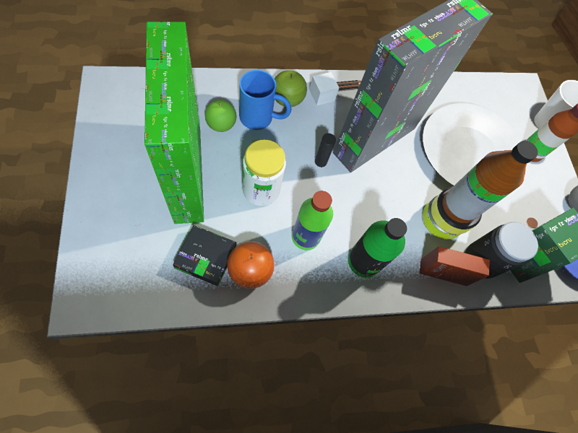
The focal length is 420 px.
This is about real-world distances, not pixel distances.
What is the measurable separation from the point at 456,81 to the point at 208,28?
123.1 cm

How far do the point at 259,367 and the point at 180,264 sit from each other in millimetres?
724

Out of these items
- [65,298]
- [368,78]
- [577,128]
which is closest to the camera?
[368,78]

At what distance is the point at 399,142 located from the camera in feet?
2.90

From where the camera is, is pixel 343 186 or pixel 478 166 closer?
pixel 478 166

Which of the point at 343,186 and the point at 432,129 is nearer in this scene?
the point at 343,186

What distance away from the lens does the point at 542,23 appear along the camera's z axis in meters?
2.08

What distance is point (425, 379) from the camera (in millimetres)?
1348

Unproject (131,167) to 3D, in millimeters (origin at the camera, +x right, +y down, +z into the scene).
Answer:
(-299, -92, 791)

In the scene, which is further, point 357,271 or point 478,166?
point 357,271

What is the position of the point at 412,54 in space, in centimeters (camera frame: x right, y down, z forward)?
(16.9, -22.3, 57.4)

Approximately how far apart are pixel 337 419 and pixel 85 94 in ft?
3.66

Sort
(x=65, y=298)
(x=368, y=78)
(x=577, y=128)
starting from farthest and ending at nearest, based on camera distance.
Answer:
(x=577, y=128) > (x=65, y=298) > (x=368, y=78)

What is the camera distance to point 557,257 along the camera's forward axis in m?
0.69

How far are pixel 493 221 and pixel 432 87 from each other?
0.990 ft

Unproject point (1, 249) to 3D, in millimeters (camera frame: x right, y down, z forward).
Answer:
(-931, 107, 1355)

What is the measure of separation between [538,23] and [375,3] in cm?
83.1

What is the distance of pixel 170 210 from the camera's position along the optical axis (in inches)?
27.55

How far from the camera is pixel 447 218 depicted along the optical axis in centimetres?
74.6

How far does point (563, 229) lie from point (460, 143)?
11.28 inches

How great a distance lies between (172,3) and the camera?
1.85 meters

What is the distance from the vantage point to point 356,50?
1.86 metres

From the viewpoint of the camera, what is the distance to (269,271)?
27.03 inches
